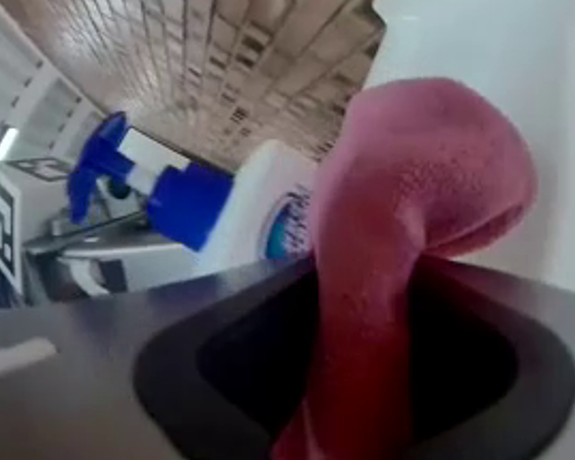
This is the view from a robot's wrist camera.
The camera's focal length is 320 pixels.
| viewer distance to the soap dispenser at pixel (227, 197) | 143 mm |
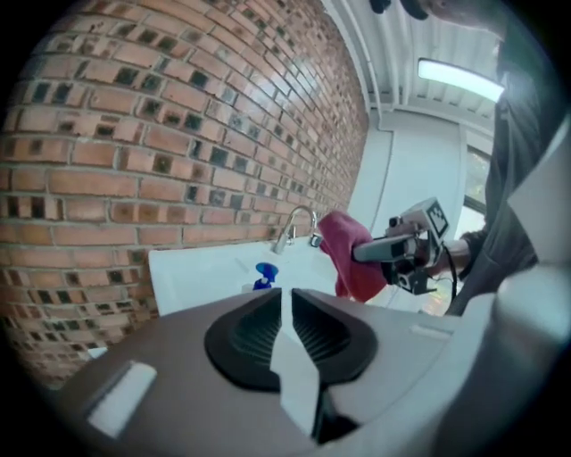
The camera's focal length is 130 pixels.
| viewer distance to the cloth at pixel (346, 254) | 171 mm |
